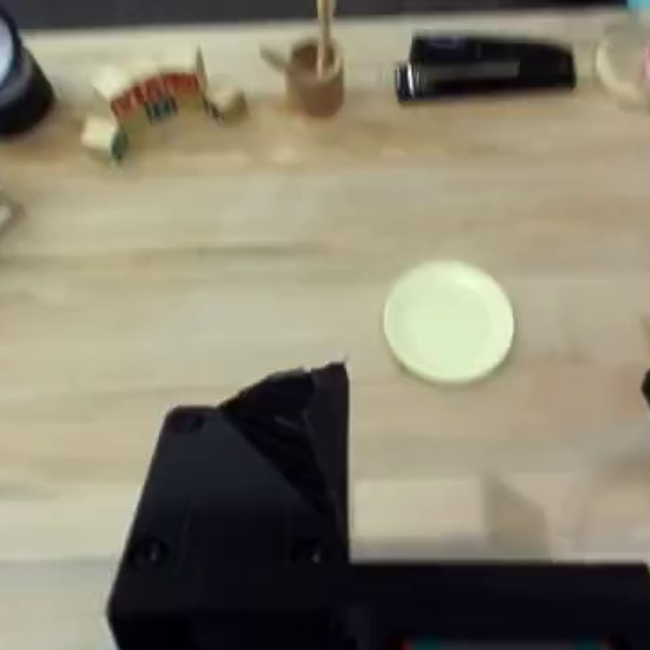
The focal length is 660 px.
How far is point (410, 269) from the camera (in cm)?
61.0
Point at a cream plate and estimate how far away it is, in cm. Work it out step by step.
Location: (448, 318)
Endpoints: (383, 321), (513, 321)
Apparent size = 513 - 383 = 130 px
True size ≈ 11.5 cm
Distance = focal length × true size / apparent size = 660 × 11.5 / 130 = 58.4 cm
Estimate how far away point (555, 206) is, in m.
0.63
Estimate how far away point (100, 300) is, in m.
0.60
